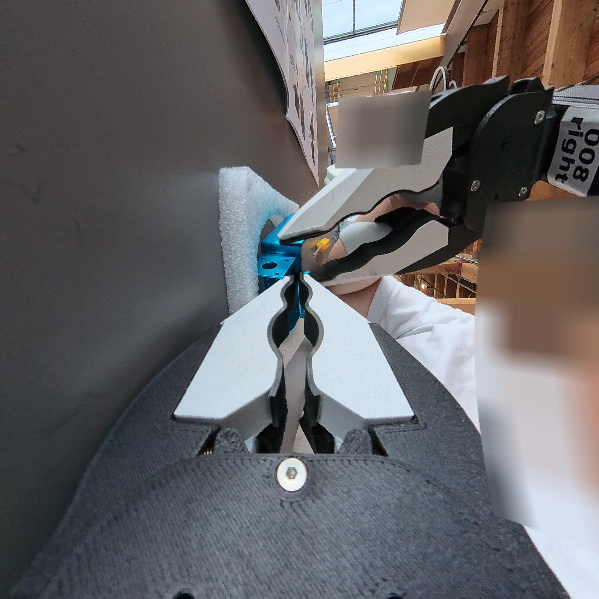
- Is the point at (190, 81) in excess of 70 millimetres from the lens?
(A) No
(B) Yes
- B
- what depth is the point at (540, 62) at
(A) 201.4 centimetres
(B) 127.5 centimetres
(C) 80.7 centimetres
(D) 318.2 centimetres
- D
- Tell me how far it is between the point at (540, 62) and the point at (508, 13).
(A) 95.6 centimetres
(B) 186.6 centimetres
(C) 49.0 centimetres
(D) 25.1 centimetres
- A
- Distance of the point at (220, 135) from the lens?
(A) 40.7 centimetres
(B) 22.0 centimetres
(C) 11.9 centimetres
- C
